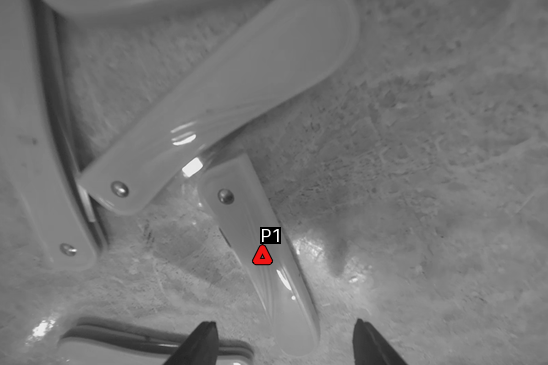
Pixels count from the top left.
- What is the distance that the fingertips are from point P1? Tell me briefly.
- Around 3.1 cm, I'd say.
